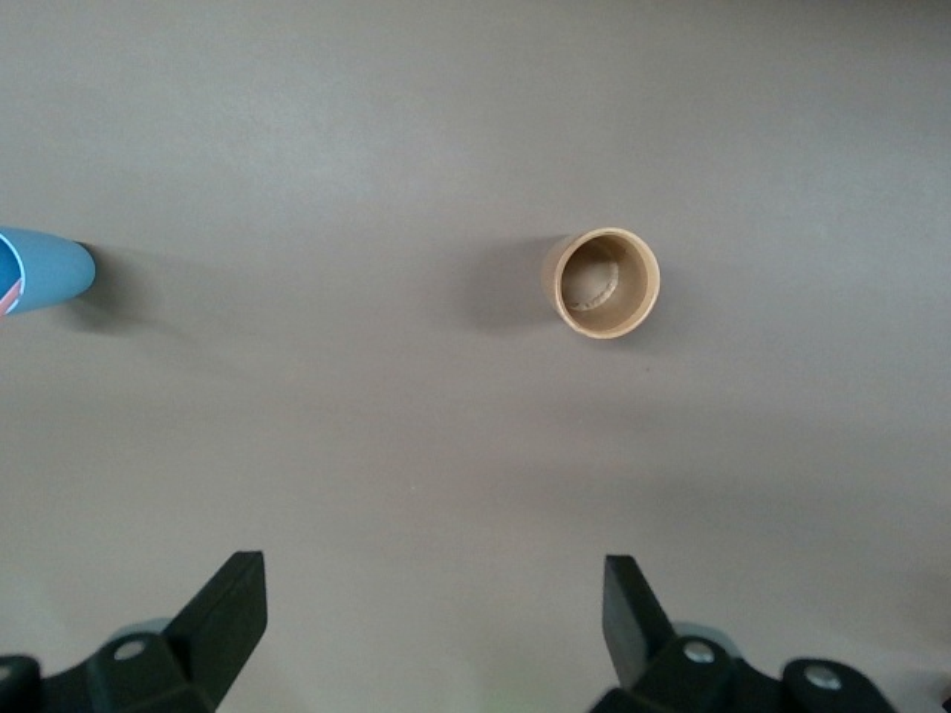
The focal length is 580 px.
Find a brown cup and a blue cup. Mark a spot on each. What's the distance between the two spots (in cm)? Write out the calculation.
Brown cup: at (602, 282), depth ≈ 55.1 cm
Blue cup: at (46, 271), depth ≈ 49.1 cm
Gap in the image plane ≈ 49.1 cm
Depth gap = 55.1 − 49.1 = 6.0 cm
Total distance = √(gap in the image plane² + depth gap²) = √(49.1² + 6.0²) = 49.5 cm
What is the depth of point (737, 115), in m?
0.526
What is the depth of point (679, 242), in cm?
54.9
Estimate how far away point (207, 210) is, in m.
0.558
